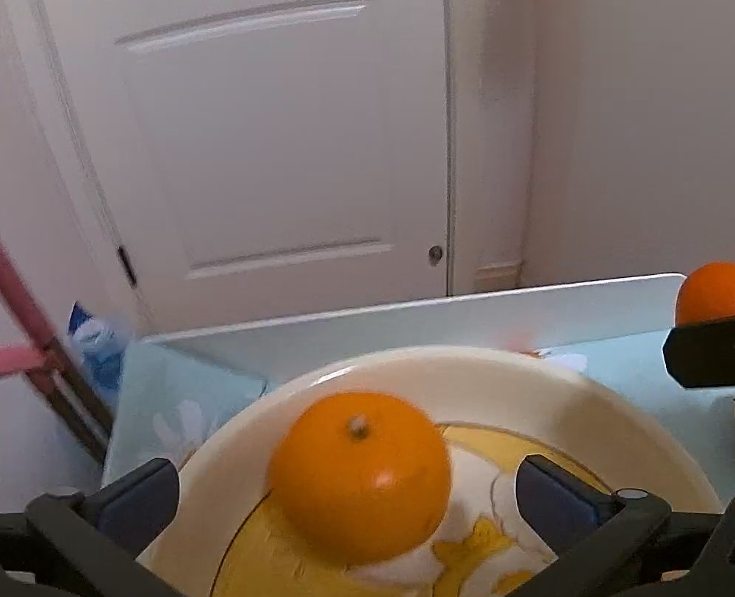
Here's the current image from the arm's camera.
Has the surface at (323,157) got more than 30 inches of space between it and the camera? yes
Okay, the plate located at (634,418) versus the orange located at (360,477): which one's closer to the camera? the orange
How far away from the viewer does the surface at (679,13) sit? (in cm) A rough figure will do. 54 centimeters
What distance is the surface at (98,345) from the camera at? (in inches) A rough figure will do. 28 inches
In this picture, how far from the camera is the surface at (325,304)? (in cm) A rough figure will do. 138 centimeters
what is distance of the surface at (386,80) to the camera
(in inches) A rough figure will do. 40 inches
